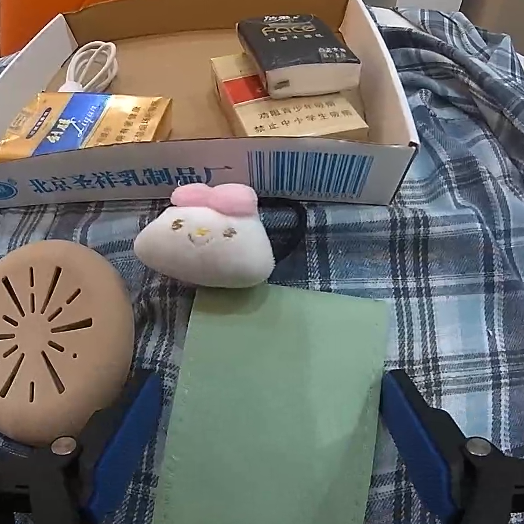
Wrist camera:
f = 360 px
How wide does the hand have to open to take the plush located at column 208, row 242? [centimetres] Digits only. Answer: 4.4
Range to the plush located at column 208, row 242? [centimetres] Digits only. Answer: 11.1
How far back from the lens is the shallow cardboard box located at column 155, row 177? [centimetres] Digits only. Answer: 14.1
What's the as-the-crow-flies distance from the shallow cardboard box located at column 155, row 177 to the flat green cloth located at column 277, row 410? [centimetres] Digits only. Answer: 10.4
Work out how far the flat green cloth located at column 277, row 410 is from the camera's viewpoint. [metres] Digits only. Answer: 0.110
